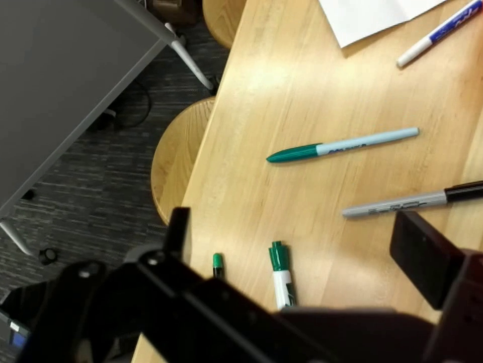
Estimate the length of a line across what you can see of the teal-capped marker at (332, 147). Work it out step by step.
True size: about 14.2 cm
Endpoints: (267, 158), (418, 133)
Apparent size = sqrt((418 - 267)^2 + (158 - 133)^2) = 153 px
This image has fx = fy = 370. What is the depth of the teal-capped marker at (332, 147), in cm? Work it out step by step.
Depth = focal length * true size / apparent size = 370 * 14.2 / 153 = 34.3 cm
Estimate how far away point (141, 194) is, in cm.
171.9
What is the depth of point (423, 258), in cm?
13.5
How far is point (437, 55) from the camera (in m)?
0.337
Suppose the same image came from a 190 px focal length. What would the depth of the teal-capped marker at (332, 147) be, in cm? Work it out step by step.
Depth = focal length * true size / apparent size = 190 * 14.2 / 153 = 17.6 cm
